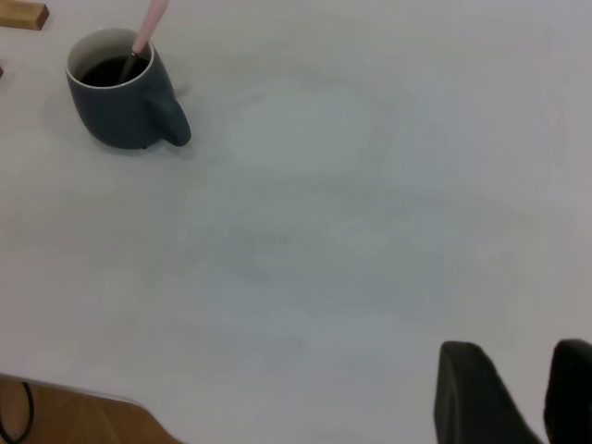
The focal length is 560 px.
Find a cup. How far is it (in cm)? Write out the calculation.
Pixel: (120, 107)
Endpoints: (79, 113), (168, 76)
Apparent size = √((168 - 79)² + (113 - 76)²) = 96 px
Physical size ≈ 9.1 cm
Depth = focal length · physical size / apparent size = 560 · 9.1 / 96 = 53.1 cm
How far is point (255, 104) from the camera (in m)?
0.62
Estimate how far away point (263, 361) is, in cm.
47.4
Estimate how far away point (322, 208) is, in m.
0.55
